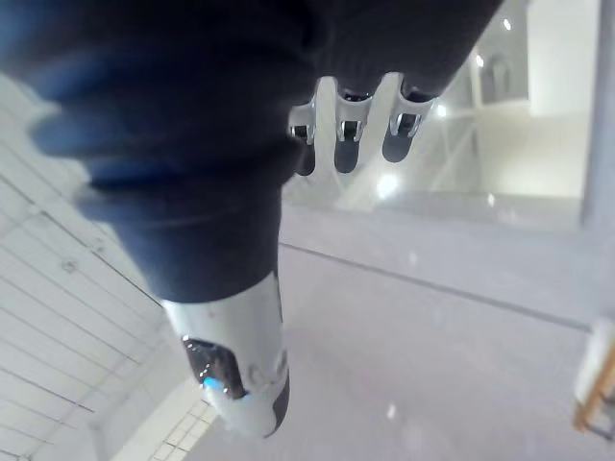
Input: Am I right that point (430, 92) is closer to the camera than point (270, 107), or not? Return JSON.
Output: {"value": false}
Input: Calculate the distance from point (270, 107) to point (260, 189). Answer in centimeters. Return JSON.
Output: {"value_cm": 1.6}
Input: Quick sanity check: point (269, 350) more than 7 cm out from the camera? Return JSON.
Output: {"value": true}
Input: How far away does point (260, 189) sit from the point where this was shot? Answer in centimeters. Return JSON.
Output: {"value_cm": 6.2}
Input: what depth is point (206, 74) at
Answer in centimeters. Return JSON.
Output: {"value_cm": 4.4}
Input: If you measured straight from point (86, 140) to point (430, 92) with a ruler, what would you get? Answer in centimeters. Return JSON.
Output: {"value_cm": 11.0}
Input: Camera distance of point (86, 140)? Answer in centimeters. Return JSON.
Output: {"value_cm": 4.9}
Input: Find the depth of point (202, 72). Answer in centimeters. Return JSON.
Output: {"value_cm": 4.3}
